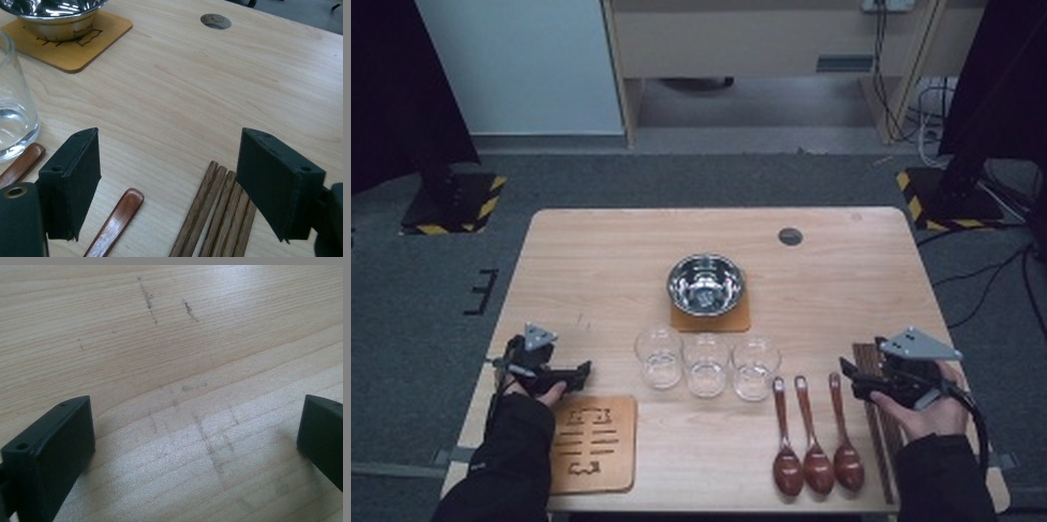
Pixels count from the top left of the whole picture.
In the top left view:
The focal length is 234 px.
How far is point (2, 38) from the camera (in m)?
0.16
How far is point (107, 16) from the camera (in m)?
0.34
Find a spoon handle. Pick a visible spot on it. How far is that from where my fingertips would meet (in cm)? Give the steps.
Where the fingertips would meet: pixel (167, 141), depth ≈ 11.2 cm
Spoon handle: pixel (116, 222), depth ≈ 16.9 cm
Ahead = object depth - fingertip depth = 16.9 - 11.2 = 5.7 cm
Right of the fingertips ≈ -3.3 cm
Down from the fingertips ≈ 6.2 cm
Total distance = sqrt(ahead^2 + right^2 + down^2) = sqrt(5.7^2 + (-3.3)^2 + 6.2^2) = 9.0 cm
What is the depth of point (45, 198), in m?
0.07
